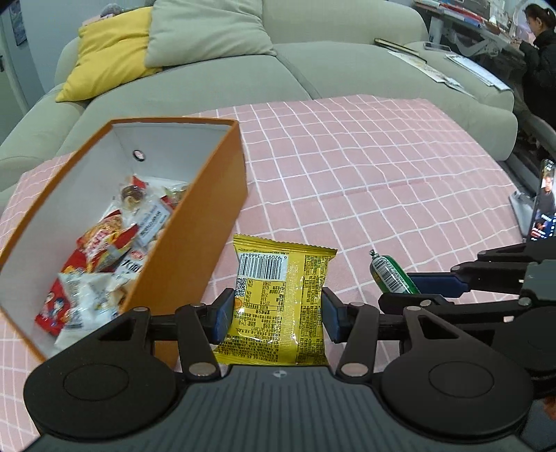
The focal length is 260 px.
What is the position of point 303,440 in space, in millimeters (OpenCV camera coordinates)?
(5, 41, 39)

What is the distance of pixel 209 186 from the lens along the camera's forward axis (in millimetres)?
224

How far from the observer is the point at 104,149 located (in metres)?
0.293

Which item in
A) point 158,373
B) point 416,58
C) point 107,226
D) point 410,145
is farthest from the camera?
point 416,58

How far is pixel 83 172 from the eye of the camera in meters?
0.266

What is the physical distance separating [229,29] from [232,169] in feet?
2.399

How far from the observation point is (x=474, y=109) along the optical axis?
640mm

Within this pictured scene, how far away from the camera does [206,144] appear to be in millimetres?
292

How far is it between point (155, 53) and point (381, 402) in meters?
0.926

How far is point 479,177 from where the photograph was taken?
376mm

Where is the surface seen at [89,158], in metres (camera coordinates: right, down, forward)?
(-0.255, -0.100, 0.270)

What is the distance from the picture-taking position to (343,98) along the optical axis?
1.775 ft

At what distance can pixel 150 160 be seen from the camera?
0.340 m

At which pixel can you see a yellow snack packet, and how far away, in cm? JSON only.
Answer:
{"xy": [279, 299], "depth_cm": 13.7}

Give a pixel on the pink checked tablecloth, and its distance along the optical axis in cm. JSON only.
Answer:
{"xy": [382, 180], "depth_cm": 36.1}

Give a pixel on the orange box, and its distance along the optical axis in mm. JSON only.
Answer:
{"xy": [194, 240], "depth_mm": 216}

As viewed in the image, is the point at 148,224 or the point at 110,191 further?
the point at 110,191

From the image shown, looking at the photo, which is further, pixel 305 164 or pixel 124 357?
pixel 305 164

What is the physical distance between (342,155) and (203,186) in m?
0.257

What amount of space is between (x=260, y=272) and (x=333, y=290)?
0.143m
